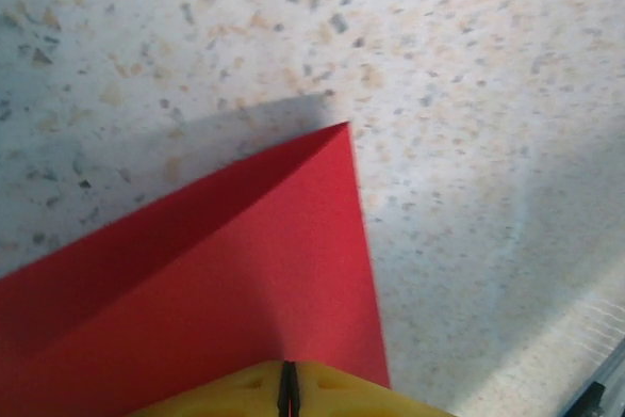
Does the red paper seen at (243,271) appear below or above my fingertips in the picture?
The red paper seen at (243,271) appears above the fingertips in the picture.
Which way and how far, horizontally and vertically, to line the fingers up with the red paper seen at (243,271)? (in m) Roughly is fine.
Slide 0.01m to the left and 0.03m up.
